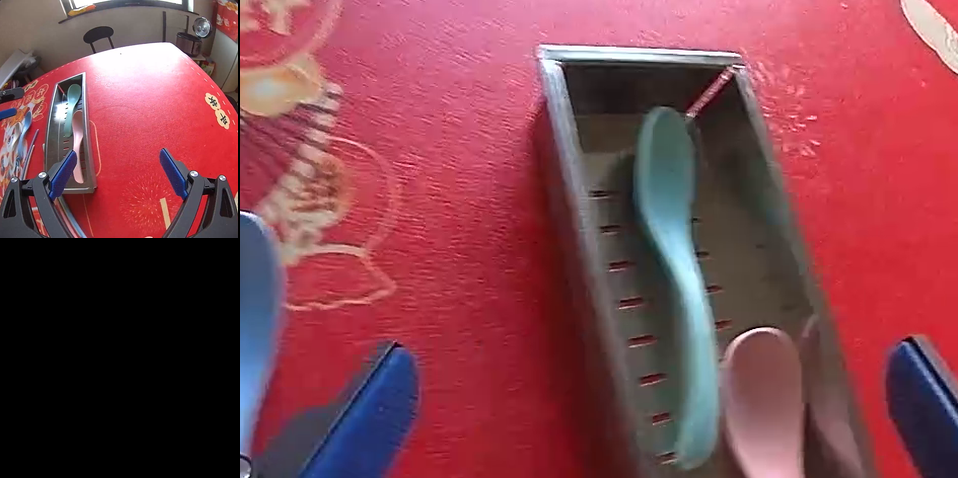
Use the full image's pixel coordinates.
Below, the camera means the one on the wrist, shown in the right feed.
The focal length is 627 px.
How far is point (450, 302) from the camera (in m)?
0.22
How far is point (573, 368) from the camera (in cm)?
22.5
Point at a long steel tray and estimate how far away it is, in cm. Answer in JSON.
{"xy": [572, 206], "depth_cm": 21.3}
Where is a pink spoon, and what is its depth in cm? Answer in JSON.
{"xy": [774, 458], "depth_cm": 22.4}
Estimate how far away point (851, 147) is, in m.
0.35
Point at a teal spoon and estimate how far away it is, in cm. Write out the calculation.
Location: (678, 276)
Endpoints: (656, 108), (696, 466)
Apparent size = sqrt((696 - 656)**2 + (466 - 108)**2) = 360 px
Physical size ~ 14.7 cm
Distance from the camera = focal length * physical size / apparent size = 627 * 14.7 / 360 = 25.6 cm
